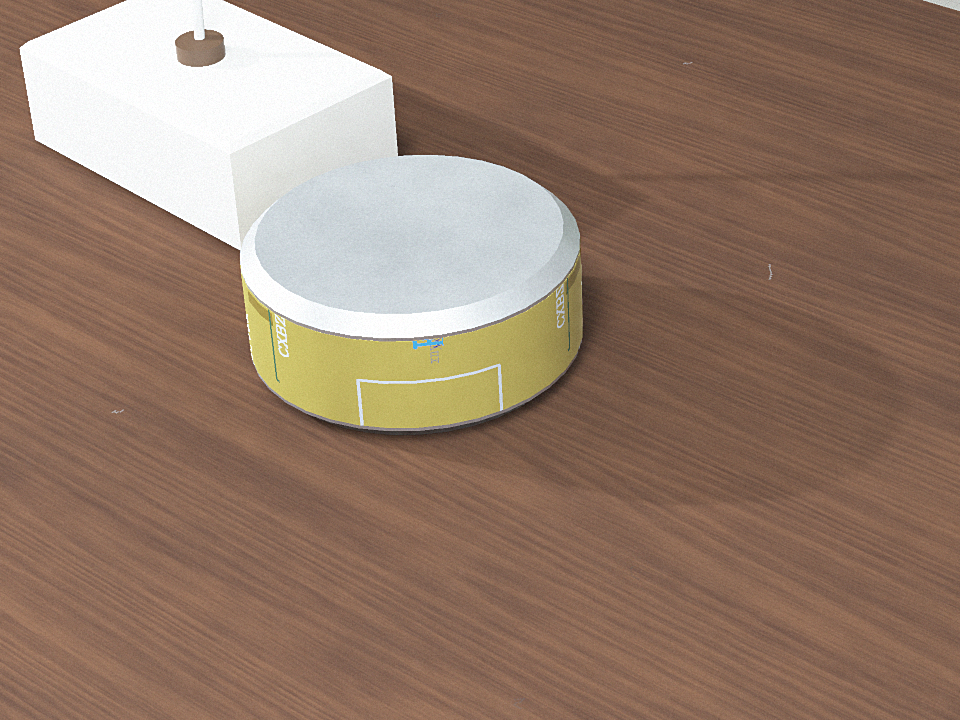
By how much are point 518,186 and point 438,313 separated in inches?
2.40

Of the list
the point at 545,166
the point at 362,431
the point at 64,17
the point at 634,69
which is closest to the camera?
the point at 362,431

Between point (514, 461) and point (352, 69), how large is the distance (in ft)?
0.50

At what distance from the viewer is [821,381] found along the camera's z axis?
1.943 ft

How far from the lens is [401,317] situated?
56.2cm

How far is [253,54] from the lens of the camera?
68.1 cm

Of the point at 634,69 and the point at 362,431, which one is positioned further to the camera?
the point at 634,69

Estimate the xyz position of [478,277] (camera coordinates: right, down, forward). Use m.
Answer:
(0.000, -0.020, 0.574)

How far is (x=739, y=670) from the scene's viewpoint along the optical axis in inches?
19.88

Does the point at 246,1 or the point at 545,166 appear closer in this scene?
the point at 545,166

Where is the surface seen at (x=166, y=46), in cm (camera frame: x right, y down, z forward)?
(-9.0, -9.0, 68.8)

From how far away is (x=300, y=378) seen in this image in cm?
57.9

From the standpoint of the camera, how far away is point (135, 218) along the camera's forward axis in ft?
2.22

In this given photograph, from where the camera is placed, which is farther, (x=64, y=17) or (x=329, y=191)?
(x=64, y=17)

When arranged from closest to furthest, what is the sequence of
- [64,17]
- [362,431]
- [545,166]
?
[362,431]
[545,166]
[64,17]

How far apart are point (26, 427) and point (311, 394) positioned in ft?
0.24

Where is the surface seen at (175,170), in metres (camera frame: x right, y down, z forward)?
(-0.084, -0.052, 0.661)

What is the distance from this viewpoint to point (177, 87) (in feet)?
2.19

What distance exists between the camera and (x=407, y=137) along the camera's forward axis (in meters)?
0.71

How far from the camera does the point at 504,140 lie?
2.306ft

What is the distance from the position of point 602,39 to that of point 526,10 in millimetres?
33

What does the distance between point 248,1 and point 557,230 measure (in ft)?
0.78

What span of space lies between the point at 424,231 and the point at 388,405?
4.8 cm
